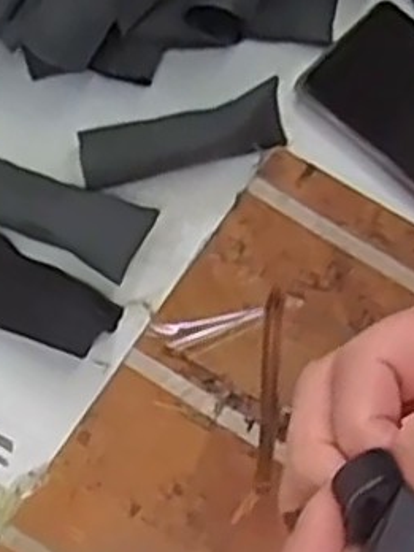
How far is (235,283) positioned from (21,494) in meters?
0.146

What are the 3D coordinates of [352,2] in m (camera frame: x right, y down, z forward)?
(0.082, -0.151, 0.549)

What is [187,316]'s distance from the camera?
1.507ft

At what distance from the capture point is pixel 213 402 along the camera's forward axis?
1.447 feet

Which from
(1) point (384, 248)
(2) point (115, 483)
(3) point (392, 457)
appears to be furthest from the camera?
(1) point (384, 248)

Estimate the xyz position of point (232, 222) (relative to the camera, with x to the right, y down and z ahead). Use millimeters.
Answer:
(13, -26, 476)

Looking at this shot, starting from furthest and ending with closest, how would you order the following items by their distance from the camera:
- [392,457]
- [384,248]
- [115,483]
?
[384,248] → [115,483] → [392,457]

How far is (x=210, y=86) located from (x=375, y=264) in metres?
0.144

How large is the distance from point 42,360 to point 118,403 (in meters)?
0.048

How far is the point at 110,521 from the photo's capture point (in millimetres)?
416

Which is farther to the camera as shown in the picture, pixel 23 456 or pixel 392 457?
pixel 23 456

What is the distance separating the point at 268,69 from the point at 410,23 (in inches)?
3.08

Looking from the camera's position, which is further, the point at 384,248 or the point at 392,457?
the point at 384,248

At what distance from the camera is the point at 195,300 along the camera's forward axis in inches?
18.19

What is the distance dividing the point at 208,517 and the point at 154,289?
0.396 feet

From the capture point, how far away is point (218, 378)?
0.445m

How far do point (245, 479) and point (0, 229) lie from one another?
7.04 inches

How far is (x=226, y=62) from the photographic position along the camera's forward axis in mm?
533

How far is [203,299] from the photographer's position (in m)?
0.462

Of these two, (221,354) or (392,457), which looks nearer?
(392,457)

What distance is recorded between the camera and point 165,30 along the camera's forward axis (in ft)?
1.643

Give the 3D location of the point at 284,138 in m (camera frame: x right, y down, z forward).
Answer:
(0.041, -0.071, 0.506)

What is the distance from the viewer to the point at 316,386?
0.822 ft
